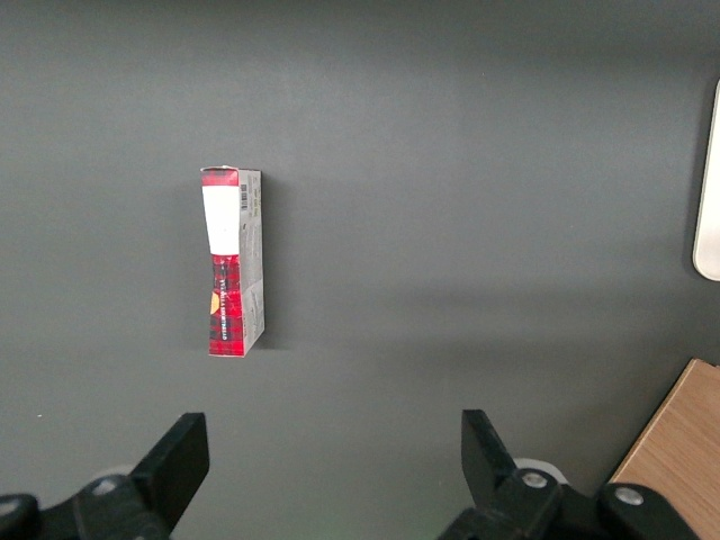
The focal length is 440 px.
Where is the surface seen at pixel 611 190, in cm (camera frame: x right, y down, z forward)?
(30.7, -10.5, 53.6)

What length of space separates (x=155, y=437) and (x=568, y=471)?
1.996 ft

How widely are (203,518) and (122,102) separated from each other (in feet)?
1.901

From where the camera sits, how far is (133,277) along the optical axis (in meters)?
0.557

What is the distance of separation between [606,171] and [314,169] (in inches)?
14.07

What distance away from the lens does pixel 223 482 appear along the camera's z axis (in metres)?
0.629

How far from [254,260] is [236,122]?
0.166 metres

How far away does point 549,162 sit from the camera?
0.527 meters

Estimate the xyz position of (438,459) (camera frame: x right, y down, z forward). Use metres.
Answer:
(0.107, 0.261, 0.619)

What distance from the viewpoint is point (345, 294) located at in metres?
0.565

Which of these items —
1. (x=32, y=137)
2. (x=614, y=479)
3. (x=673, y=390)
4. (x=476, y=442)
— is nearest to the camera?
(x=476, y=442)

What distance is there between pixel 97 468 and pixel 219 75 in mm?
577

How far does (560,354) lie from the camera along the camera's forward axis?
22.86 inches

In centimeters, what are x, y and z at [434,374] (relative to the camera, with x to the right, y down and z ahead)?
(9.7, 13.2, 58.9)

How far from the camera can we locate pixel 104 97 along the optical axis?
511mm

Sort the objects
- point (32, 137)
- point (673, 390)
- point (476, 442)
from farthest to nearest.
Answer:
point (673, 390) > point (32, 137) > point (476, 442)

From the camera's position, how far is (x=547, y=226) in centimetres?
54.4

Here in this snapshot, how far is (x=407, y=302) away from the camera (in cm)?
56.6

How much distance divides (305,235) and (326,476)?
346 mm

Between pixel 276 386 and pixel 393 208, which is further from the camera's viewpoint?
pixel 276 386

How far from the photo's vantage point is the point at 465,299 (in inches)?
22.24

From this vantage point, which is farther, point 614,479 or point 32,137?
point 614,479

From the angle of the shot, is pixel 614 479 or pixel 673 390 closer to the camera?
pixel 673 390
